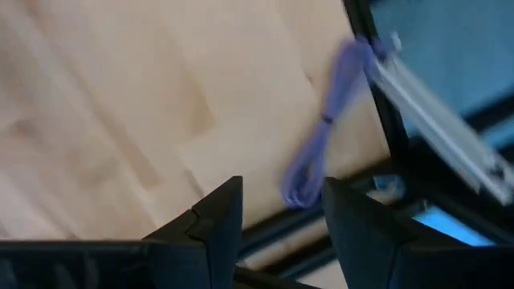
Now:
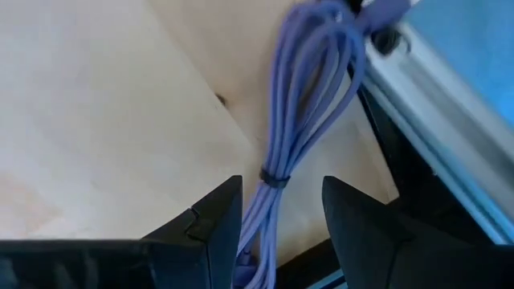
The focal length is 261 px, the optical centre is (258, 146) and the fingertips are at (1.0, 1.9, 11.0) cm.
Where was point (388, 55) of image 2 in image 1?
[388, 68]
